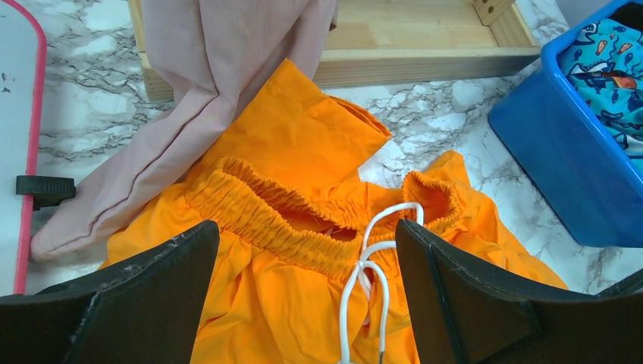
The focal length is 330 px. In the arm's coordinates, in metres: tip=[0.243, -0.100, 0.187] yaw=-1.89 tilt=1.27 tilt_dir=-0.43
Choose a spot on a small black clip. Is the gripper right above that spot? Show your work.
Small black clip: pixel (52, 189)
Spot straight below the gripper: (260, 263)
Error right in the image ≈ -0.150 m
Error up in the image ≈ 0.045 m
Image right, in the arm's axes = (cos(yaw), sin(yaw)) = (cos(-1.89), sin(-1.89)) = (-0.314, -0.949)
Image up, in the arm's axes = (-sin(yaw), cos(yaw)) = (0.949, -0.314)
Move = error right · image right + error up · image up = -0.150 · (-0.314, -0.949) + 0.045 · (0.949, -0.314) = (0.090, 0.128) m
Goal = tip + move = (0.243, -0.100) + (0.090, 0.128) = (0.333, 0.028) m
Distance to move = √(0.090² + 0.128²) = 0.156 m
Lined up (within 0.02 m)? 0.156 ≥ 0.02, so no
